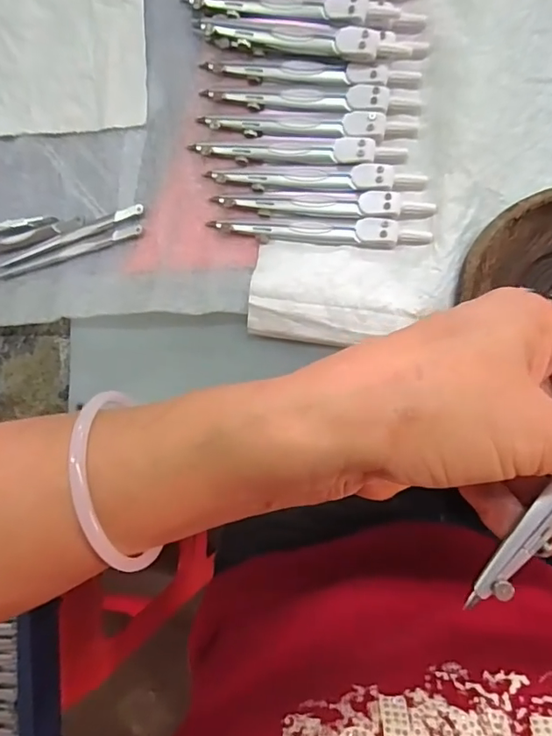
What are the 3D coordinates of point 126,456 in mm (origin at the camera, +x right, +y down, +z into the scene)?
(-46, 27, 159)

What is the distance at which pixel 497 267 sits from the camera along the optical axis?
0.935ft

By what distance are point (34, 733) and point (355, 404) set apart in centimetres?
52.0

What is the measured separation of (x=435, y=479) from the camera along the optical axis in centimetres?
15.1

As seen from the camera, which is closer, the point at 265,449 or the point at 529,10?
the point at 265,449

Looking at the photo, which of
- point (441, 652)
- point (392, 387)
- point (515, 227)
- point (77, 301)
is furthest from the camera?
point (77, 301)

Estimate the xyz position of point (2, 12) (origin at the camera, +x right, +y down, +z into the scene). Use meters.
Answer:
(-0.180, -0.233, 0.339)

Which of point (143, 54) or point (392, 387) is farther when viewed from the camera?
point (143, 54)

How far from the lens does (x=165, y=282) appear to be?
31.4cm

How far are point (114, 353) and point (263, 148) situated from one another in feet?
0.51

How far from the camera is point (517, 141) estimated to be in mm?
284

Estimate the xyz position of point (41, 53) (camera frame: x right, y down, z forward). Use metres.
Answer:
(-0.152, -0.204, 0.335)

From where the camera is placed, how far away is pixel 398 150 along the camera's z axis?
299 mm

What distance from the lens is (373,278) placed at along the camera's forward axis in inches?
11.56

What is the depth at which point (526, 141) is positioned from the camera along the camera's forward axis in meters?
0.28

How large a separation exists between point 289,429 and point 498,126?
9.22 inches

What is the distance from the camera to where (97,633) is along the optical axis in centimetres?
60.6

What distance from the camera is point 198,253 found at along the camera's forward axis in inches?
12.43

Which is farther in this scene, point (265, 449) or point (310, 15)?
point (310, 15)

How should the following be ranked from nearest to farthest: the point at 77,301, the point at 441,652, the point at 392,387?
the point at 392,387, the point at 441,652, the point at 77,301

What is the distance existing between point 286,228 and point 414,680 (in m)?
0.24

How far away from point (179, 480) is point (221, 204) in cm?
21.2

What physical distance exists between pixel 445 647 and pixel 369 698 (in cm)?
4.9
